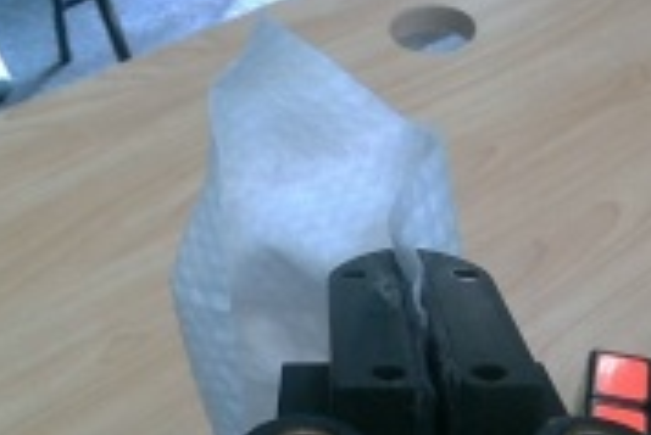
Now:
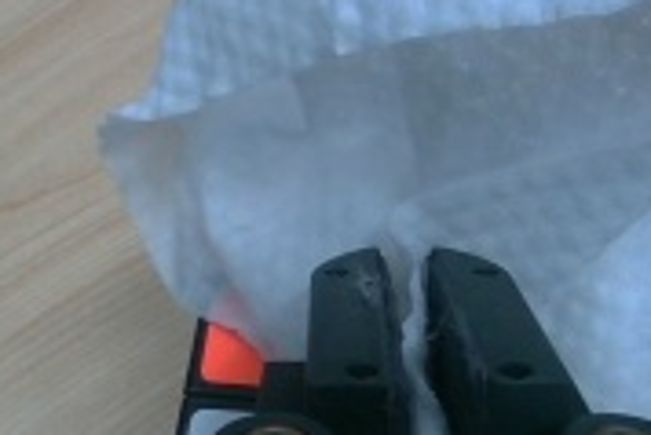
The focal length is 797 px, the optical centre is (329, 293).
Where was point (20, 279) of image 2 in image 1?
hidden
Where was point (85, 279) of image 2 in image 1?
hidden
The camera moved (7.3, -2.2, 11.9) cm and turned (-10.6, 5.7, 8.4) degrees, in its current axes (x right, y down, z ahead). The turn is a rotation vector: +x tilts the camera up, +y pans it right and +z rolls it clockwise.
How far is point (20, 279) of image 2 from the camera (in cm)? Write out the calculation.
In image 1: hidden, so can't triangulate
Estimated depth ≈ 19.2 cm
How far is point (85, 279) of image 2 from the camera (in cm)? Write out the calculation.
In image 1: hidden, so can't triangulate
Estimated depth ≈ 19.0 cm
